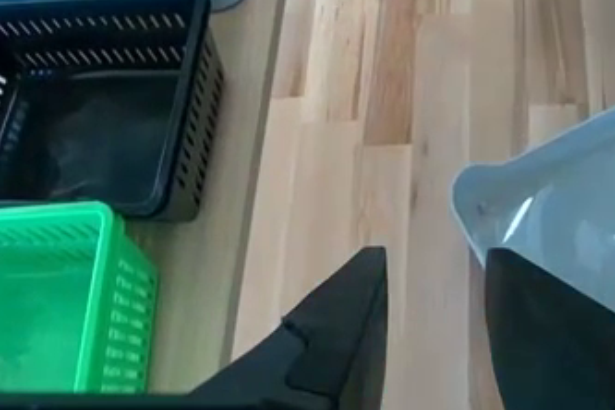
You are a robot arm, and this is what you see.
After turning this image 90 degrees to the left, is the black basket at pixel 58,104 in the top or bottom half?
A. top
B. bottom
Answer:
B
Does the right half of the photo contain less or more of the black basket at pixel 58,104 than the left half?
A. more
B. less
Answer:
B
